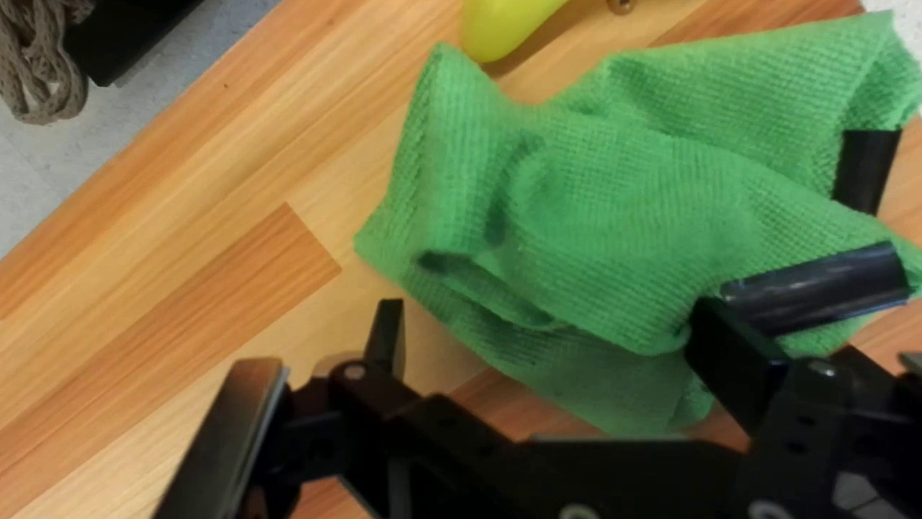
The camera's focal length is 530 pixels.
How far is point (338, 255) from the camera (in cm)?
19.9
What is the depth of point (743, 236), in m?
0.151
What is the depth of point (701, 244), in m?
0.150
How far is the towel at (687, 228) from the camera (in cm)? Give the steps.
Actual size ≈ 15.6 cm
Endpoints: (357, 252), (869, 216)
Apparent size = √((869 - 357)² + (252 - 216)²) = 513 px
Depth = focal length × actual size / apparent size = 530 × 15.6 / 513 = 16.1 cm
